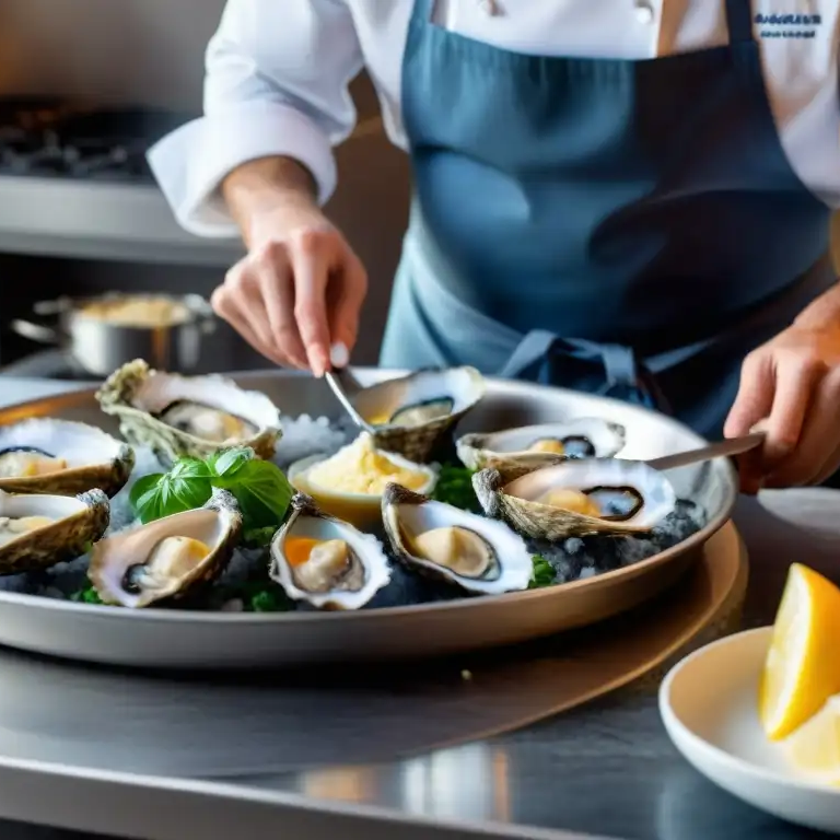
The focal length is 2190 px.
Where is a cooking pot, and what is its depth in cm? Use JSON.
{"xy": [123, 335], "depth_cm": 206.9}
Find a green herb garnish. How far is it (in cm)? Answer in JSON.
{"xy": [172, 491], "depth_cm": 112.2}
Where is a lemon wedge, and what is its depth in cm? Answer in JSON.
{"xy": [808, 651], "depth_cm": 95.1}
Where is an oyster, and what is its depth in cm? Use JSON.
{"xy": [31, 459], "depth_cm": 121.4}
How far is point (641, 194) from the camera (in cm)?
147.1
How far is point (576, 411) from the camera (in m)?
1.31
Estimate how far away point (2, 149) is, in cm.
232.6
